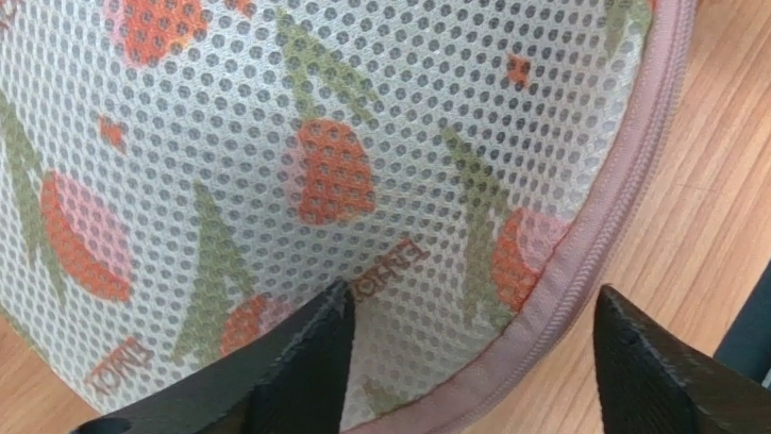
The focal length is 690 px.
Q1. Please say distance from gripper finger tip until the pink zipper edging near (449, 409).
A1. Looks like 2.2 centimetres.

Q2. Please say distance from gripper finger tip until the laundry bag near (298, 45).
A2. Looks like 6.4 centimetres.

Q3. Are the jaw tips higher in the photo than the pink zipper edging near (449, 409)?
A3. Yes.

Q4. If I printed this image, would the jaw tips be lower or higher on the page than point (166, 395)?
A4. The jaw tips are higher in the image.

